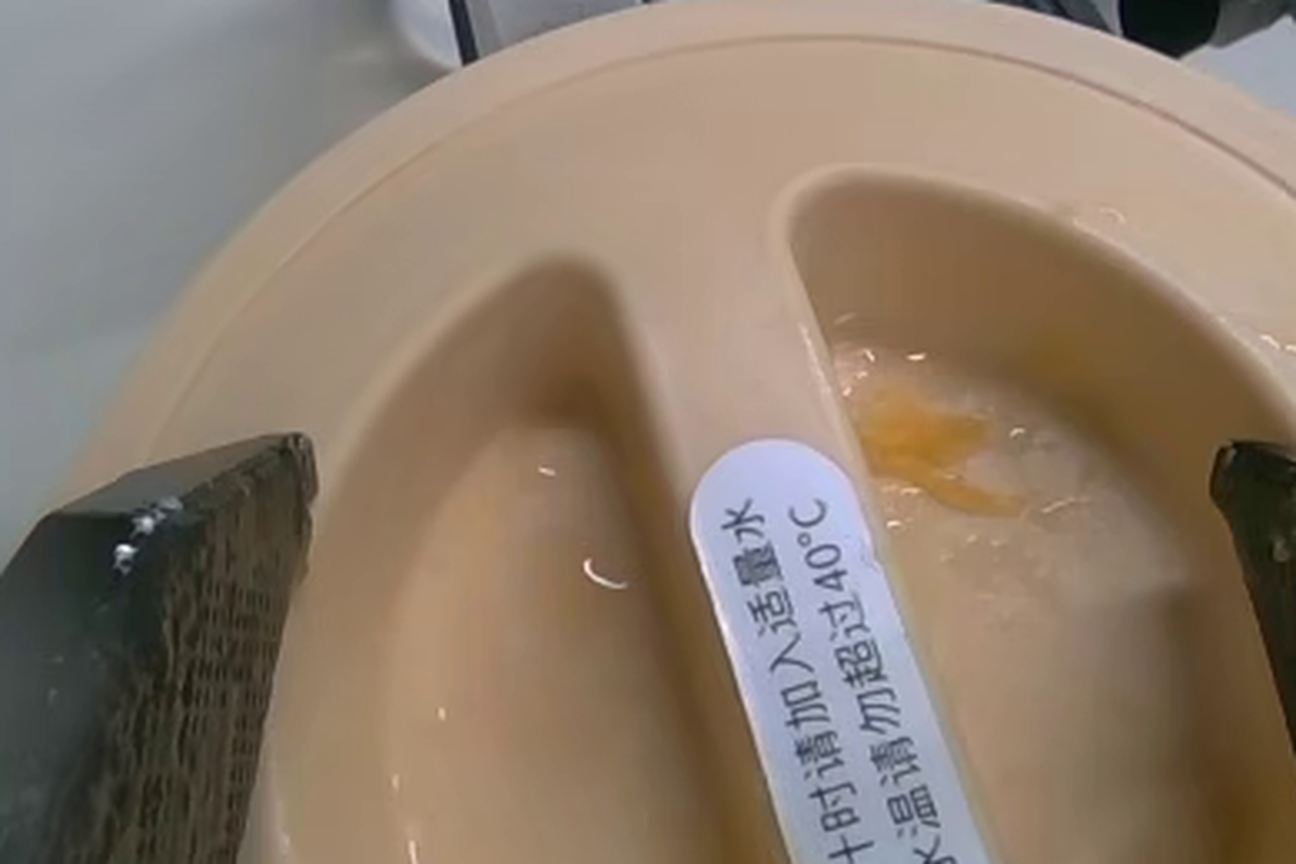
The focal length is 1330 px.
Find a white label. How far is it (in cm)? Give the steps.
Pixel: (888, 855)
Opposite edges: (758, 750), (924, 691)
Size in pixels = sqrt((924 - 758)**2 + (750 - 691)**2) = 176 px
True size ~ 1.2 cm
Depth = focal length * true size / size in pixels = 1330 * 1.2 / 176 = 9.1 cm
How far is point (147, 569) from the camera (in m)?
0.07
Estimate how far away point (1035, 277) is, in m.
0.11
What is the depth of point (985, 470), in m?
0.11
